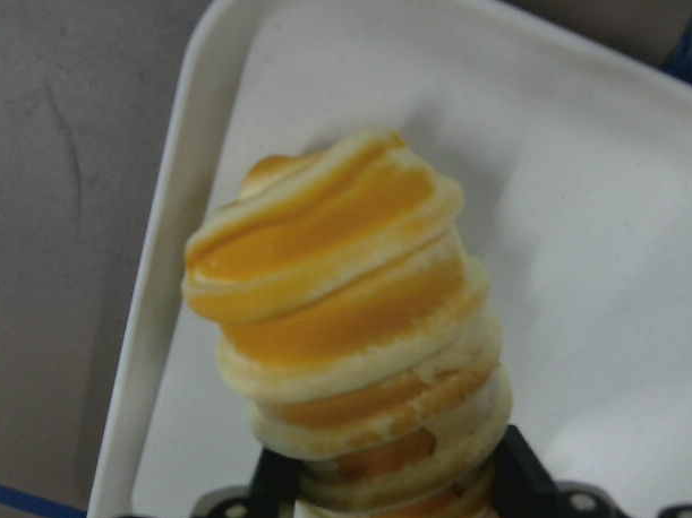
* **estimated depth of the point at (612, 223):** 5.4 inches
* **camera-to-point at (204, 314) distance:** 4.3 inches
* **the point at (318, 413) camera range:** 4.3 inches
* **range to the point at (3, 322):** 6.3 inches
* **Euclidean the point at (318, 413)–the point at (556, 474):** 4.4 inches
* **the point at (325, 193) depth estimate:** 4.2 inches
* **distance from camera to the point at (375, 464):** 4.5 inches
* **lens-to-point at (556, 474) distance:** 7.0 inches
